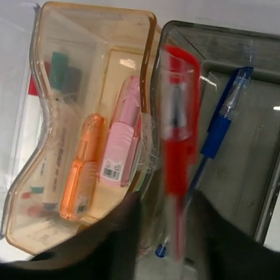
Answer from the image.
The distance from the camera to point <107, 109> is 24.1 cm.
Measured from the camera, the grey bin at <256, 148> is 19.4 cm away.
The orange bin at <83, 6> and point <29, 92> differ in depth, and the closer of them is the orange bin at <83, 6>.
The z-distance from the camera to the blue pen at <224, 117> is 19.7 cm.
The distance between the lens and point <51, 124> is 22.5 cm.
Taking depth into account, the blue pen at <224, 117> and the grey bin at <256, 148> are 2.9 cm apart.
